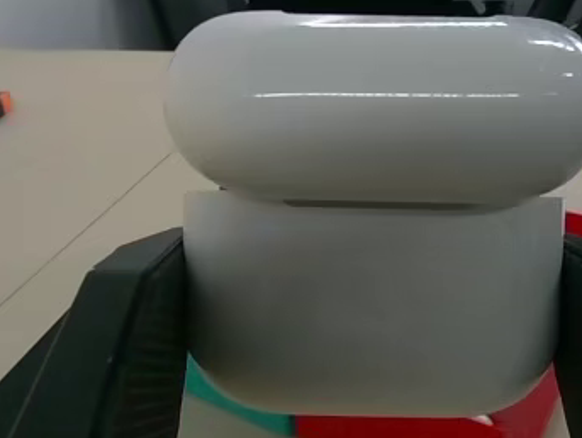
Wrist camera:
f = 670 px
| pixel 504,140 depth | 7 centimetres. |
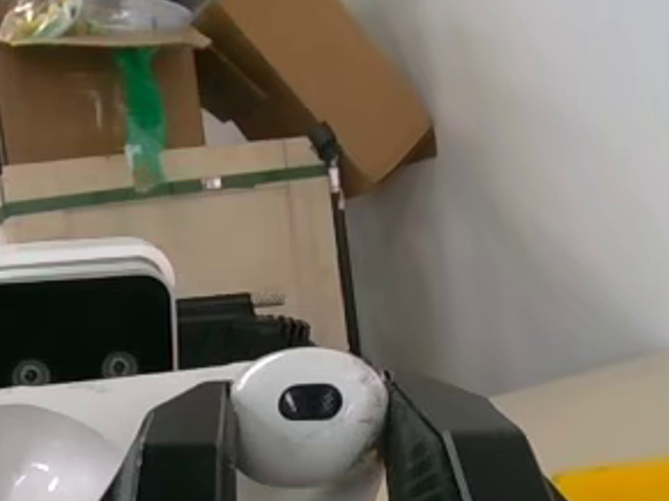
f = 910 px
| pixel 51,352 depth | 18 centimetres. |
